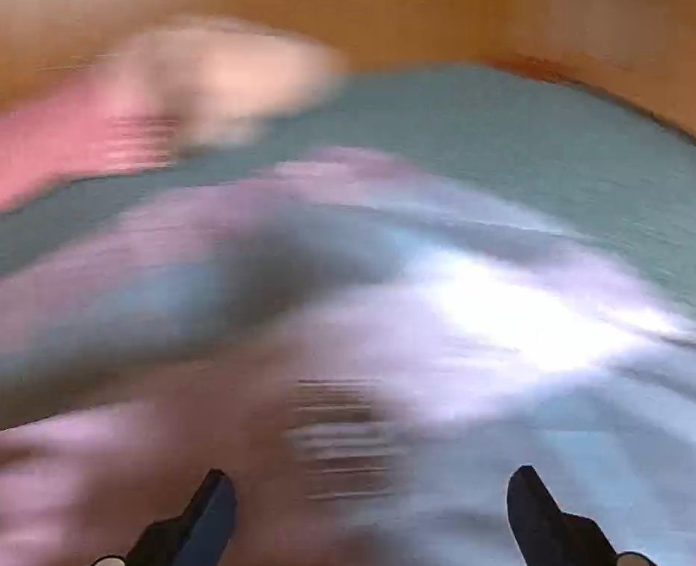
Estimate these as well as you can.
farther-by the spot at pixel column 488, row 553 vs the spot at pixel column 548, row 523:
11.1 cm
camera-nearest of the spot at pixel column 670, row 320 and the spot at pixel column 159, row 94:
the spot at pixel column 670, row 320
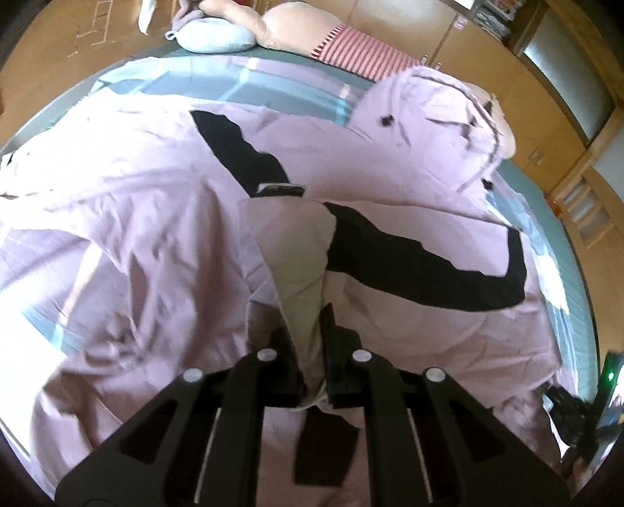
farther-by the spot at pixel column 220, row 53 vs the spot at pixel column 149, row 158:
26.3 cm
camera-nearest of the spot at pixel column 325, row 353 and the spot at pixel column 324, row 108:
the spot at pixel column 325, row 353
